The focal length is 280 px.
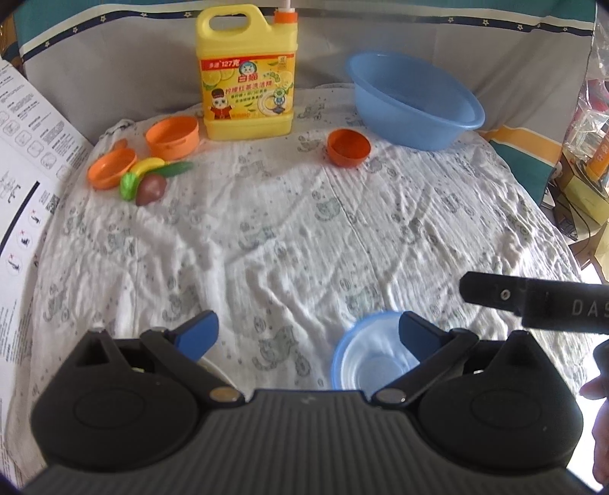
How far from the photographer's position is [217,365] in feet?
0.736

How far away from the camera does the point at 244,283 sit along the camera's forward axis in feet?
0.924

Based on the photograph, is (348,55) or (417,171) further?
(348,55)

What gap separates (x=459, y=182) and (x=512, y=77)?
406mm

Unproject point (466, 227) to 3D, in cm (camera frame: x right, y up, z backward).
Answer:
(22.4, 2.4, -35.4)

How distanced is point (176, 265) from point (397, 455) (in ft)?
0.967

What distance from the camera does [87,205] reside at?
1.095 feet

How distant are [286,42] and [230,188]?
0.228 meters

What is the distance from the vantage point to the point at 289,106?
16.43 inches

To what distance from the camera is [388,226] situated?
0.346m

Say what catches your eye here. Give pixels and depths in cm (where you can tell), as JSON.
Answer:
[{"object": "blue basin", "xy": [414, 99], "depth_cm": 54.9}, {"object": "orange bowl", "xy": [348, 147], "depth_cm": 41.4}, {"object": "clear blue-rimmed bowl", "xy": [375, 358]}]

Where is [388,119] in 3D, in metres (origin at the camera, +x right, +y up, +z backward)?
(0.132, 0.204, -0.418)

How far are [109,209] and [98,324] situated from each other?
17.7 centimetres

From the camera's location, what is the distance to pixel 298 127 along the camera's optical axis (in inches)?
18.18

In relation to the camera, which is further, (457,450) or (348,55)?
(348,55)

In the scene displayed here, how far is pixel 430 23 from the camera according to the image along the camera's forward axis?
41.3cm

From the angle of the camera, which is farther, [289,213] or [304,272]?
[289,213]

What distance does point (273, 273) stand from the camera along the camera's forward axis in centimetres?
29.1
